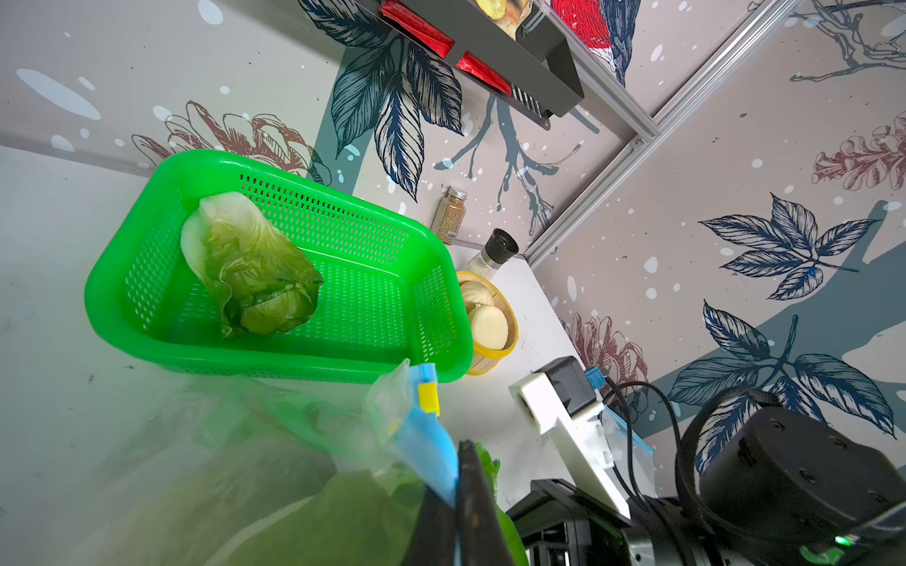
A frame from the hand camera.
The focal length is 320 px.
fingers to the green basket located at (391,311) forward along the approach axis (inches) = 15
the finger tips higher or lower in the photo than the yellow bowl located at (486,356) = lower
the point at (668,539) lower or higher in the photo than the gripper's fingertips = lower
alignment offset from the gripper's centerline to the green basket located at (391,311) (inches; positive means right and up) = (-4, -8)
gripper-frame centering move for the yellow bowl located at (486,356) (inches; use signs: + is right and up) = (2, -10)
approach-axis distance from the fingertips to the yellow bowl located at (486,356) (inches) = 13
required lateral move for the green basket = left
